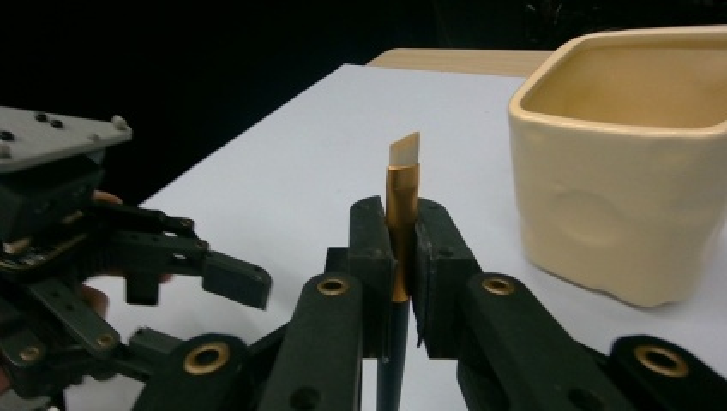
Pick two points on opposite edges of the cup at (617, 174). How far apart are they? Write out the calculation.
True size ≈ 13.3 cm
Endpoints: (617, 31), (617, 297)
Size in the image = 297 - 31 = 266 px
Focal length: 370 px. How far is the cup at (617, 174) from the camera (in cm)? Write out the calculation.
Distance from the camera = focal length * true size / size in the image = 370 * 13.3 / 266 = 18.5 cm
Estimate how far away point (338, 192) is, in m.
0.358
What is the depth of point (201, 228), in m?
0.390
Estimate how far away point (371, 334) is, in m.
0.079
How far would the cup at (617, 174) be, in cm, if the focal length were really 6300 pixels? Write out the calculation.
Distance from the camera = focal length * true size / size in the image = 6300 * 13.3 / 266 = 315.0 cm
